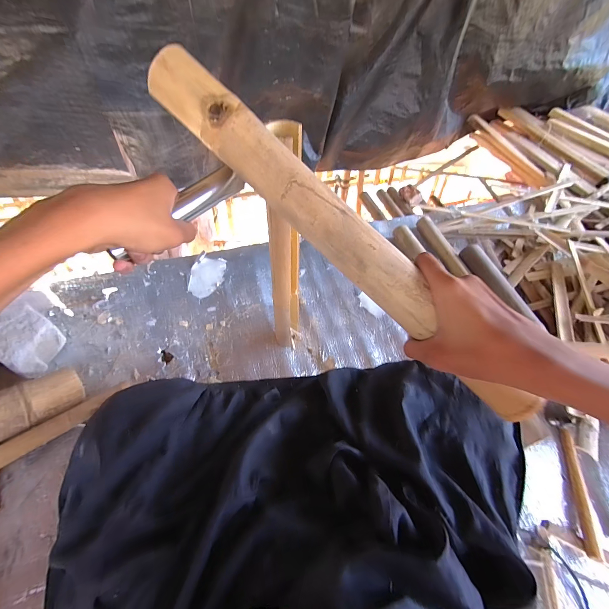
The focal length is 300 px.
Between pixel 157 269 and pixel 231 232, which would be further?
pixel 231 232

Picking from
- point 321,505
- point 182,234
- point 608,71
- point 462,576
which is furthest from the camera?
point 608,71

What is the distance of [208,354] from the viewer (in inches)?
29.98

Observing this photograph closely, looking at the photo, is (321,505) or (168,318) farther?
(168,318)

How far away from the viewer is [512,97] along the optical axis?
4.530ft

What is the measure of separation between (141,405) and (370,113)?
1.311 metres

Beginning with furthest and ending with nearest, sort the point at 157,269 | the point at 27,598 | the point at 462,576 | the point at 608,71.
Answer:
1. the point at 608,71
2. the point at 157,269
3. the point at 27,598
4. the point at 462,576

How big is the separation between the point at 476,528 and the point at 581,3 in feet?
5.528

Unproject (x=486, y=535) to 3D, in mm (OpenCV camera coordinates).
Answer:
(232, 295, 380)

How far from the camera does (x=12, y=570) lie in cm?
48.5

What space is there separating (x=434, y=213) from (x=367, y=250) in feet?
3.295

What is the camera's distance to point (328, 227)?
0.301 metres

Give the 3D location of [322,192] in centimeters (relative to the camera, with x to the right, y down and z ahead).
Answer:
(1.9, -11.4, 30.3)

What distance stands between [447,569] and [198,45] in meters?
1.214

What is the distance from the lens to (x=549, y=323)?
2.622 ft

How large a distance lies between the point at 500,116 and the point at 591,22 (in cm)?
41.9

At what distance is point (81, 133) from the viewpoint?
93.8 centimetres

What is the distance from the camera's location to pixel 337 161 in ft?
4.494

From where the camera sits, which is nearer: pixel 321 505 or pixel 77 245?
pixel 77 245

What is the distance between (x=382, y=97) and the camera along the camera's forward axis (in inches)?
45.91

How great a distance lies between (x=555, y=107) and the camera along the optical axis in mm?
1394

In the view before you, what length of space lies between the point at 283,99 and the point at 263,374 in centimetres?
96.6

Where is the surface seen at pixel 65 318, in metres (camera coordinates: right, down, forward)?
(-0.626, 0.038, 0.783)
